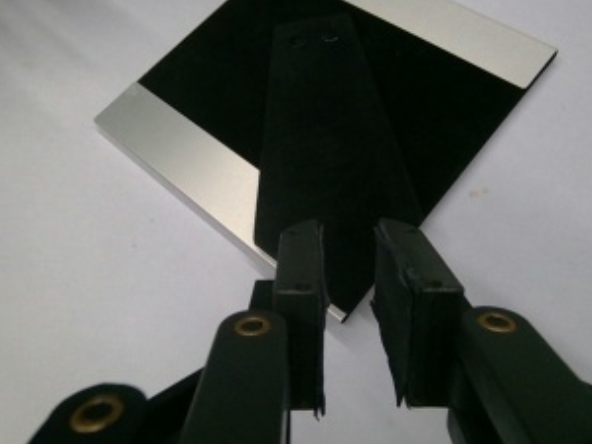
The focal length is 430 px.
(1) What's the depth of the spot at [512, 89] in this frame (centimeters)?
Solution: Around 19.2 centimeters.
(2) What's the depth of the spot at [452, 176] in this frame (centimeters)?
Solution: Around 18.0 centimeters.
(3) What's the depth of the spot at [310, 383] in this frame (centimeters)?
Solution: Around 7.3 centimeters.
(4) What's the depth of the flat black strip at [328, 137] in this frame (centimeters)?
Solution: Around 19.2 centimeters.
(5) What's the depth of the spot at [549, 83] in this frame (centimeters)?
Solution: Around 19.3 centimeters.
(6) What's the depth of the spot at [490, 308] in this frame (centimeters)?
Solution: Around 7.2 centimeters.
